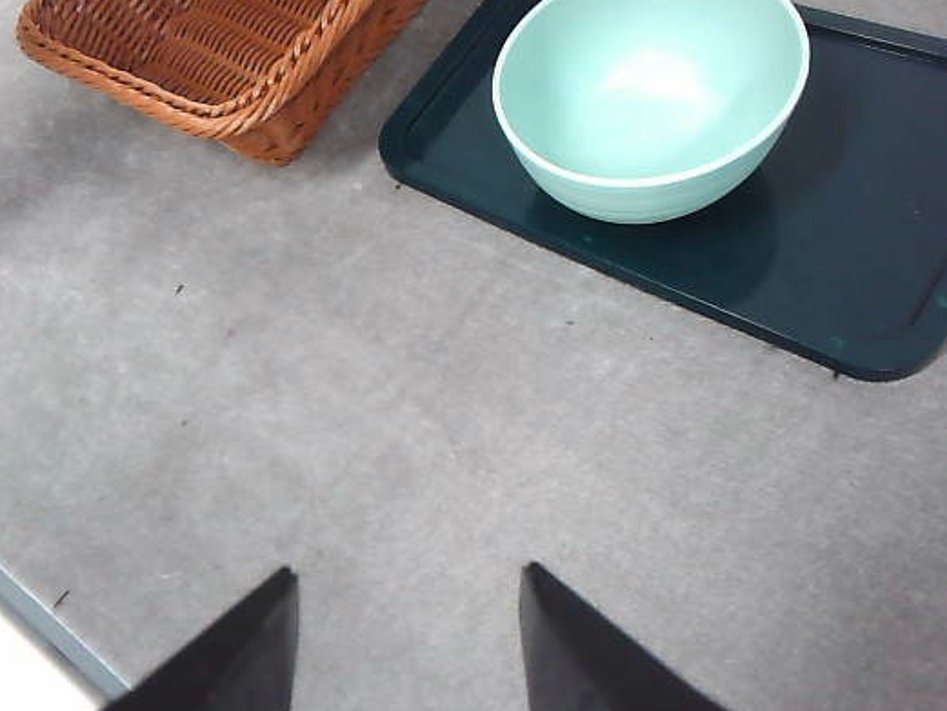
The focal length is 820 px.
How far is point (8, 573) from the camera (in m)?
0.371
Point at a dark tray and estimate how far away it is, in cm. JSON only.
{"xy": [837, 257], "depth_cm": 32.8}
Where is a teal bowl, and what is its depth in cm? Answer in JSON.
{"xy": [651, 80], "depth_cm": 38.1}
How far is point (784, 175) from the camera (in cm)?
35.2
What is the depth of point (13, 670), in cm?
34.7
